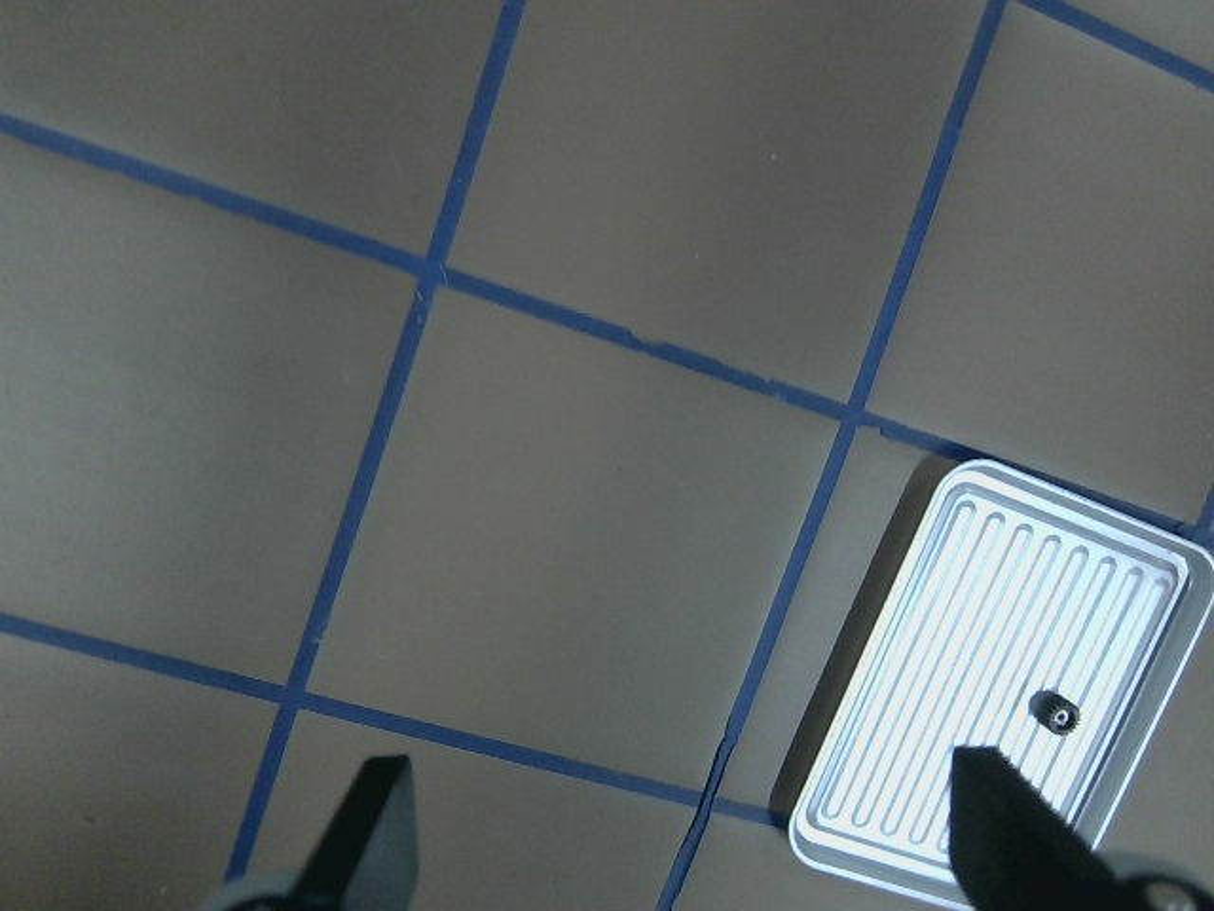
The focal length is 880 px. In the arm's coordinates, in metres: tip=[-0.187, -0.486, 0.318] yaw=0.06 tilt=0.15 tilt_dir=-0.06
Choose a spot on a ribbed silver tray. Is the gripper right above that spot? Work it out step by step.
Ribbed silver tray: pixel (1030, 589)
Going straight down, the gripper lands at: (547, 501)
Error right in the picture ~ 0.282 m
Error up in the picture ~ -0.065 m
Picture right, in the arm's axes = (cos(yaw), sin(yaw)) = (cos(0.06), sin(0.06)) = (0.998, 0.060)
Picture up, in the arm's axes = (-sin(yaw), cos(yaw)) = (-0.060, 0.998)
Move = error right * picture right + error up * picture up = 0.282 * (0.998, 0.060) + (-0.065) * (-0.060, 0.998) = (0.285, -0.048) m
Goal = tip + move = (-0.187, -0.486) + (0.285, -0.048) = (0.098, -0.534) m
Distance to move = sqrt(0.285**2 + (-0.048)**2) = 0.289 m
Lined up (within 0.02 m)? 0.289 >= 0.02, so no
